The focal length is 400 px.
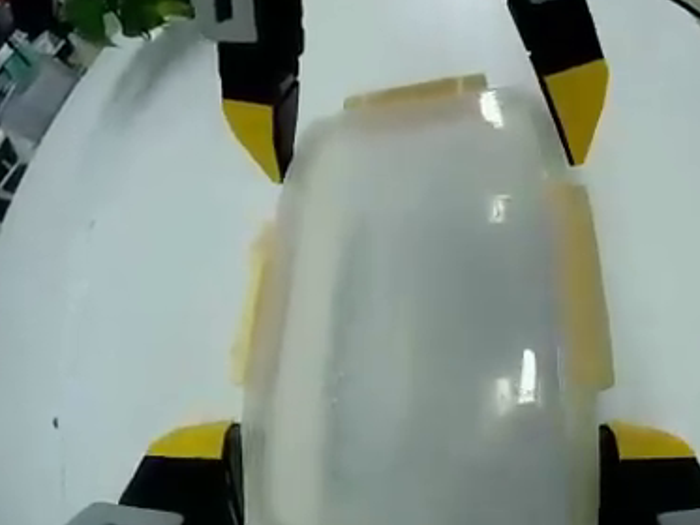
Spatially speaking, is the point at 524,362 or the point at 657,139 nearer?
the point at 524,362

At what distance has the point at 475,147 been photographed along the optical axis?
155mm

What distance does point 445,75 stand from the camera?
25.7cm

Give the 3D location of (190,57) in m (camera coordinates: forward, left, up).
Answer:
(0.496, 0.250, 0.288)

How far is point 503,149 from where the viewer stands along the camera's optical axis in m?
0.15

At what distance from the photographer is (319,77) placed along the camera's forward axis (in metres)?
0.32

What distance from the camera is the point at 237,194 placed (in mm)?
292

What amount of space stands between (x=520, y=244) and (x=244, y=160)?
0.787 feet

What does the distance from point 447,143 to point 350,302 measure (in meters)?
0.08

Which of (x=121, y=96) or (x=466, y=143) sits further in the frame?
(x=121, y=96)

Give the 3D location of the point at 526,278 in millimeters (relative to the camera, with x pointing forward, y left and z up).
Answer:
(129, -61, -6)

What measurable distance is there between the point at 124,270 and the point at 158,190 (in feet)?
0.27

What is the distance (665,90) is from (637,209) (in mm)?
101

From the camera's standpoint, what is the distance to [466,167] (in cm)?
15.3

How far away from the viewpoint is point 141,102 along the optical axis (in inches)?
19.79

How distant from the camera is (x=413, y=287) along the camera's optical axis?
14.4 cm

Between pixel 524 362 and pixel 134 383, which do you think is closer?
pixel 524 362
